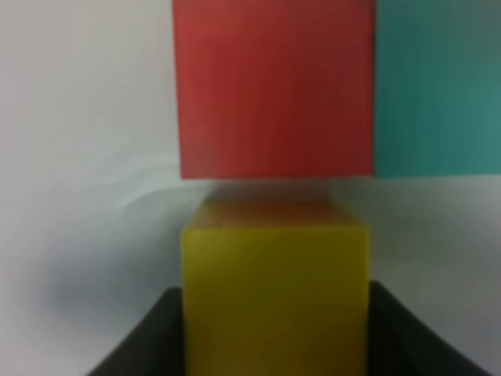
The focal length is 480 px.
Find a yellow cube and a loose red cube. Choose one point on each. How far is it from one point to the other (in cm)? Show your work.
Yellow cube: at (275, 297), depth ≈ 10.0 cm
Loose red cube: at (275, 87), depth ≈ 10.1 cm
Gap in the image plane ≈ 4.4 cm
Depth gap = 10.1 − 10.0 = 0.1 cm
Distance = √(gap in the image plane² + depth gap²) = √(4.4² + 0.1²) = 4.4 cm
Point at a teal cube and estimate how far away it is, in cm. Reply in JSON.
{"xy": [438, 87], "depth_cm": 10.0}
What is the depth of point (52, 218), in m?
0.135
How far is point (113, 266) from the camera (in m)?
0.137
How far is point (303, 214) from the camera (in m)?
0.115
